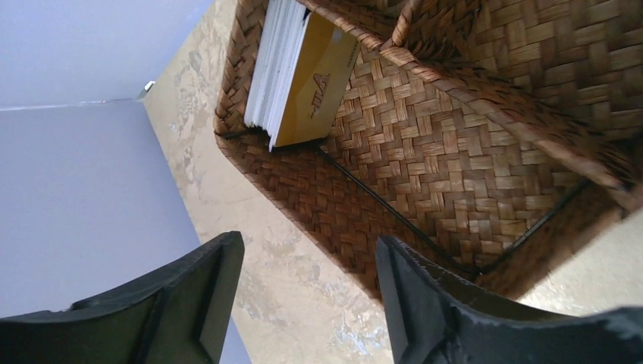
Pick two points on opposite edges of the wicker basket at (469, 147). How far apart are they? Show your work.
True span ~ 21.5 cm
Edges: (221, 148), (621, 148)
Span in the image = 621 - 221 = 400 px
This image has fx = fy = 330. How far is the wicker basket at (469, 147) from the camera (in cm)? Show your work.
Depth = focal length * true span / span in the image = 330 * 21.5 / 400 = 17.7 cm
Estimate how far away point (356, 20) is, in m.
0.150
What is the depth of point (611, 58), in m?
0.145
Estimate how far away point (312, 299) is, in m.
0.332
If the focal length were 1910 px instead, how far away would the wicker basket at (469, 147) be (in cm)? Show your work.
Depth = focal length * true span / span in the image = 1910 * 21.5 / 400 = 102.7 cm
